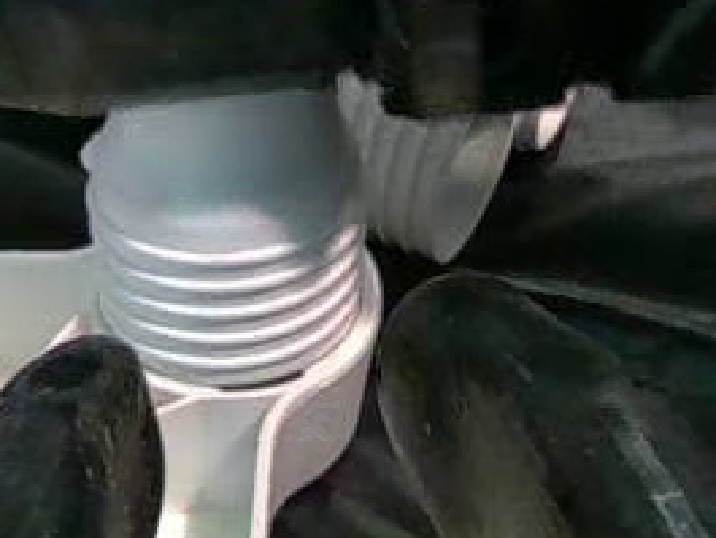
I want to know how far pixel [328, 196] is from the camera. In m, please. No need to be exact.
Maybe 0.17 m.
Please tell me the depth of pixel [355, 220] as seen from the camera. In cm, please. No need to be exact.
Around 18 cm.
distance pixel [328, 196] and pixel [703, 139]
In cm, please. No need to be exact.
14 cm
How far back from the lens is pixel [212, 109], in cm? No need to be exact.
Approximately 16 cm.
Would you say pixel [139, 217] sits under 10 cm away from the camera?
no
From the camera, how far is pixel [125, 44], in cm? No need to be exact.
14 cm.
